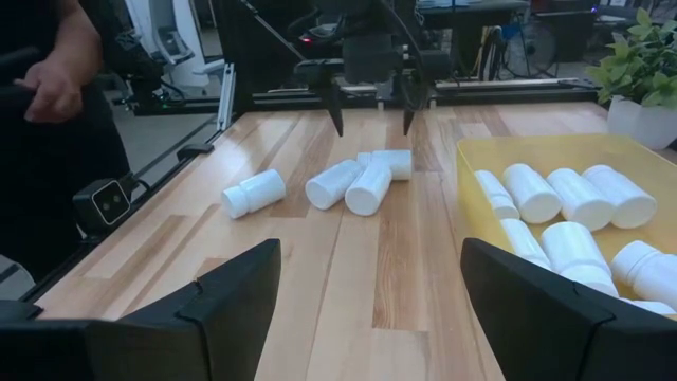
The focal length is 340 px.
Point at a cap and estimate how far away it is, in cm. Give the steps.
Pixel: (236, 202)
Endpoints: (230, 189), (241, 216)
Span in the image = sqrt((241 - 230)**2 + (216 - 189)**2) = 29 px
Real span ~ 3.4 cm
Depth = focal length * real span / span in the image = 340 * 3.4 / 29 = 39.9 cm
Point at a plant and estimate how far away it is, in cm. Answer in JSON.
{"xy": [636, 74], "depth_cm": 44.6}
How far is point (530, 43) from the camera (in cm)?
244.8
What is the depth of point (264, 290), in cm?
8.9
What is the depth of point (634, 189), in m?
0.332
